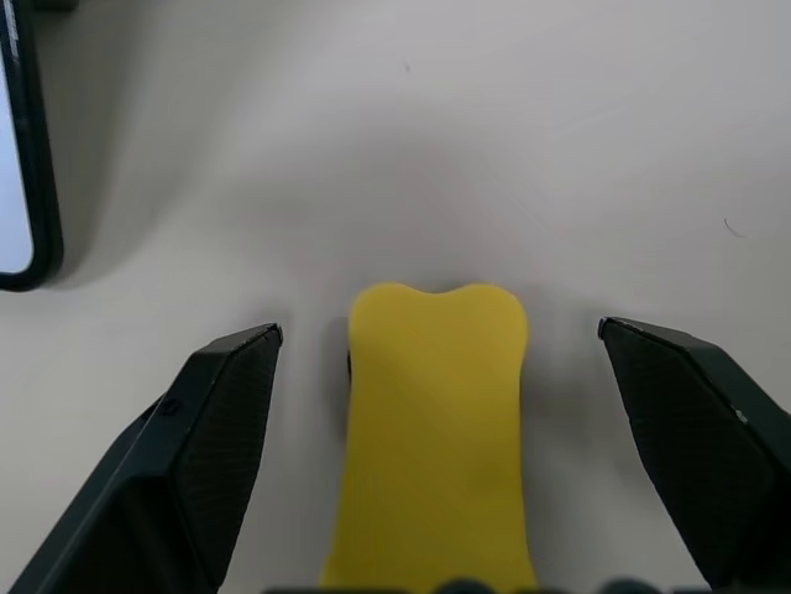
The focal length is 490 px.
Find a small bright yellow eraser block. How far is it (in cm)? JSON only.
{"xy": [433, 506], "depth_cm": 8.4}
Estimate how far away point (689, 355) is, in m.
0.07
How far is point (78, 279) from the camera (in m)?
0.13
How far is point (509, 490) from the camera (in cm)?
8.5
